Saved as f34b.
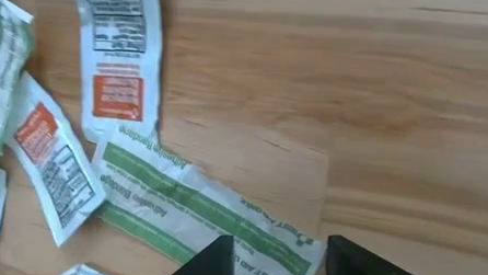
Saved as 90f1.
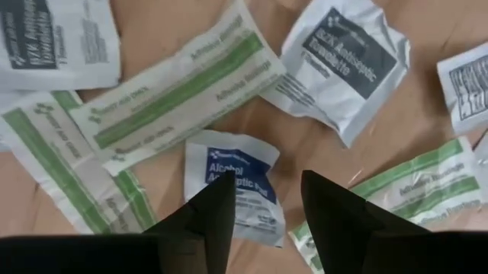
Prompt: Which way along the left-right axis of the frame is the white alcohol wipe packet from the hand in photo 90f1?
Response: right

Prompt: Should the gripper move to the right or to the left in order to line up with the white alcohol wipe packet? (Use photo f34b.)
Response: left

